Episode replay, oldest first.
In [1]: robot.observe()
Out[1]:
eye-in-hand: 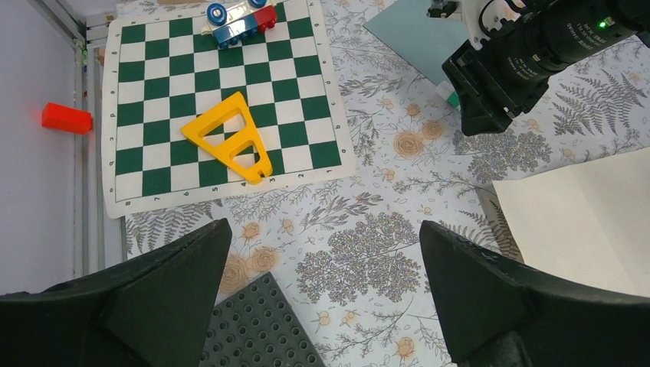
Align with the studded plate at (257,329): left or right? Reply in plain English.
Relative to the gripper, the studded plate at (257,329) is on the left.
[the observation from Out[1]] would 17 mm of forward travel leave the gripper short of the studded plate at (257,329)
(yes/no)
yes
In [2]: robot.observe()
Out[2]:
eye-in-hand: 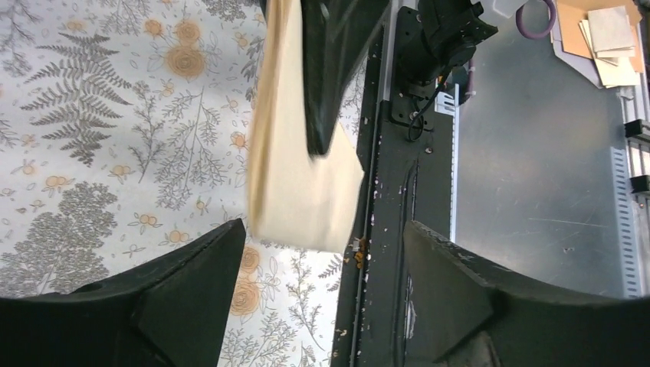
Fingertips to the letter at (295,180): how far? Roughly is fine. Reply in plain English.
Measured from the fingertips, the letter at (295,180) is 47 mm away.
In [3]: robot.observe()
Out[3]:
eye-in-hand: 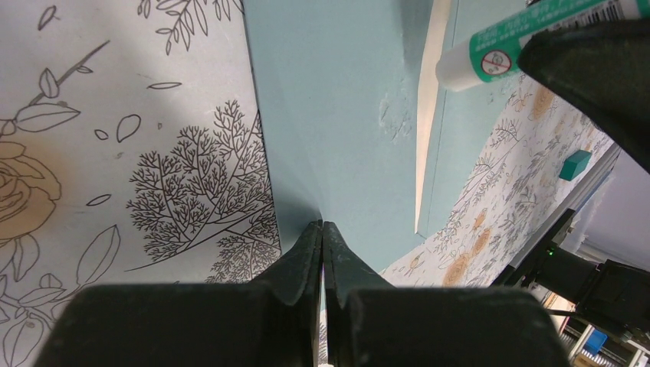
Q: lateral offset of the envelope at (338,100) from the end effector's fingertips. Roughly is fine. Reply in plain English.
Relative to the jaws, the side-to-side position of the envelope at (338,100) is 7 mm to the right.
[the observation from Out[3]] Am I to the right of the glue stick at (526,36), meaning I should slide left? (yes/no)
no
